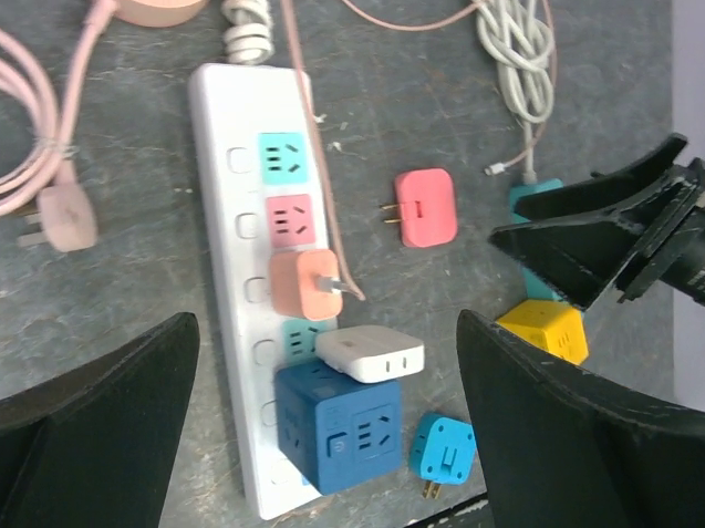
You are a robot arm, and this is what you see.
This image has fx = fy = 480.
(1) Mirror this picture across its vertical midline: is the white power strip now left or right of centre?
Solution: right
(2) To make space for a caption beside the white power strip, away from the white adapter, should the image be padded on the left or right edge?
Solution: left
